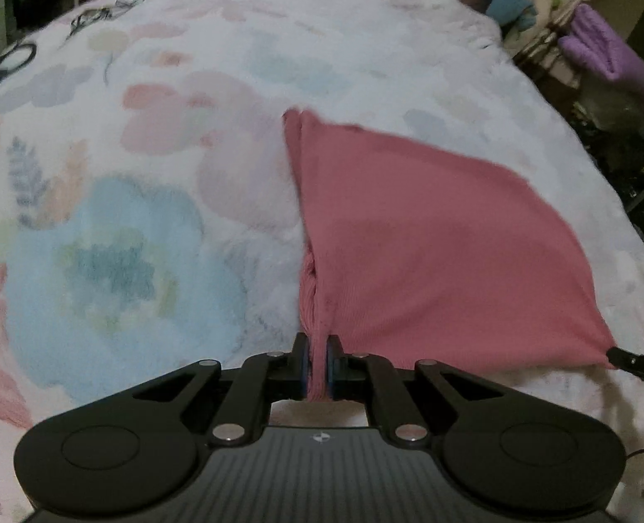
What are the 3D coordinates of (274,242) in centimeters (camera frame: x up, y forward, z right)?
(1.3, 22.1, -3.4)

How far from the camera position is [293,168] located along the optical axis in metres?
0.264

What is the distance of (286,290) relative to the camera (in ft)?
0.675

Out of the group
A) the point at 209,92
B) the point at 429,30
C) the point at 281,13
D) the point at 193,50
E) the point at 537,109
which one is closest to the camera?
the point at 209,92

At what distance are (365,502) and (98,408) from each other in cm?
6.8

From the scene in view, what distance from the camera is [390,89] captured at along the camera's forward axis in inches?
17.72

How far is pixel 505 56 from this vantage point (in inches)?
40.14

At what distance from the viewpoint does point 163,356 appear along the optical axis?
5.65 inches

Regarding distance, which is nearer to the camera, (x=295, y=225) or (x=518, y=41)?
(x=295, y=225)

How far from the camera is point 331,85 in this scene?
0.398 meters

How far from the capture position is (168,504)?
39 millimetres

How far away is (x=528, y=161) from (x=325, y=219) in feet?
1.646

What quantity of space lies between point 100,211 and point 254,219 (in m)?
0.125

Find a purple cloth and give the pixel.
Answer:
(602, 53)

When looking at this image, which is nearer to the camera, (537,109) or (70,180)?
(70,180)

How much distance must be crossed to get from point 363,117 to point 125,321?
35.8cm

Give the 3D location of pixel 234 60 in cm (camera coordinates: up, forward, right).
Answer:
(29.7, 37.4, -12.8)

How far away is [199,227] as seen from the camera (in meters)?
0.210
